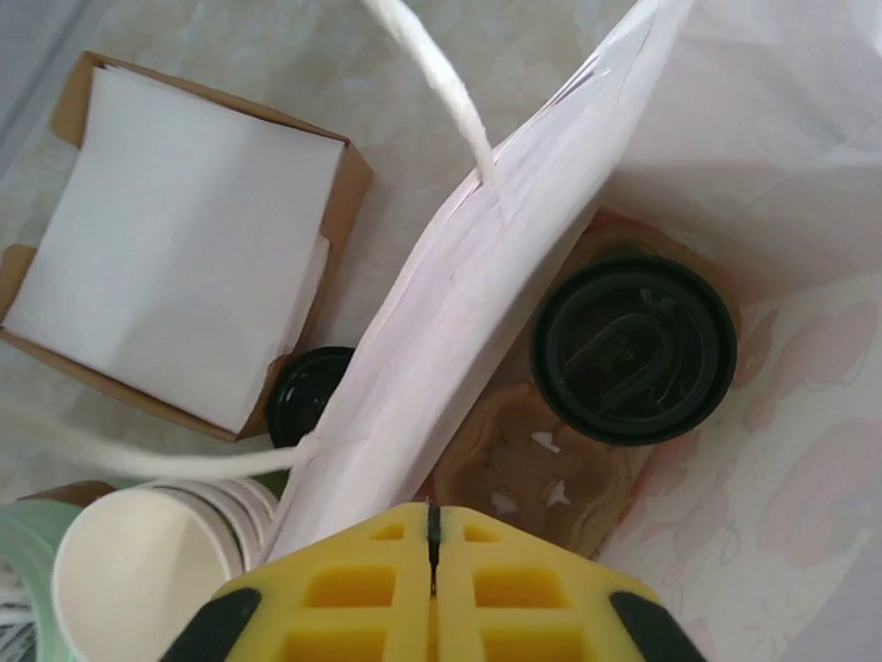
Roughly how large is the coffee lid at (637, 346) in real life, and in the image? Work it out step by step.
True span ≈ 8.6 cm
Edges: (564, 420), (704, 280)
Span in pixels = sqrt((704 - 564)^2 + (420 - 280)^2) = 198 px
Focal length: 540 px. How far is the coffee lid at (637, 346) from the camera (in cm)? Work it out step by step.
Distance = focal length * true span / span in pixels = 540 * 8.6 / 198 = 23.5 cm
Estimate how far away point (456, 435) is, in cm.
35.9
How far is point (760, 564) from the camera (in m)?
0.182
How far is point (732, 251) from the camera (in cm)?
27.3
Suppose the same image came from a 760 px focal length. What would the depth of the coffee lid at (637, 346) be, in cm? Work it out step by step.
Distance = focal length * true span / span in pixels = 760 * 8.6 / 198 = 33.0 cm
